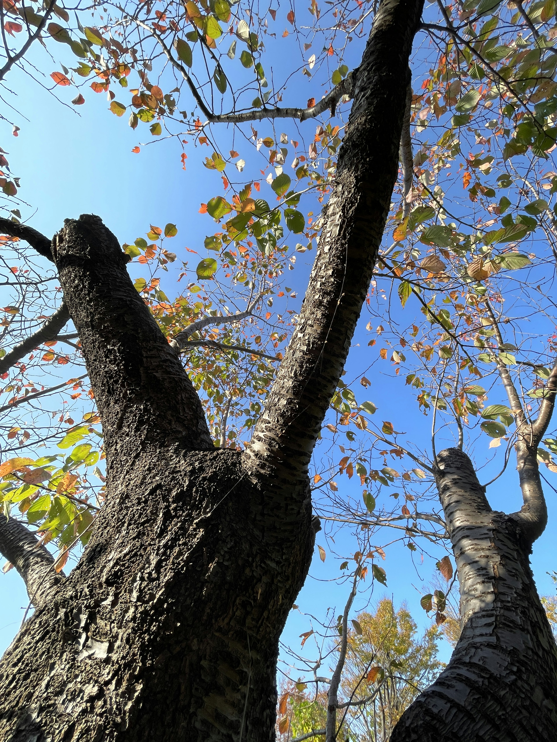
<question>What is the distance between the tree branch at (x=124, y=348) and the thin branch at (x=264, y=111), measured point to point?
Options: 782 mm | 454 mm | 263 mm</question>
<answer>782 mm</answer>
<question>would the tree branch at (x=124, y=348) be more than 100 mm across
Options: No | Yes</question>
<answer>Yes</answer>
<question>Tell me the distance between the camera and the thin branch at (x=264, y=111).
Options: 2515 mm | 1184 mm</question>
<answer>1184 mm</answer>
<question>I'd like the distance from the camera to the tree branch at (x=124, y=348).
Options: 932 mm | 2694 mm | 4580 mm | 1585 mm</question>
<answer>932 mm</answer>
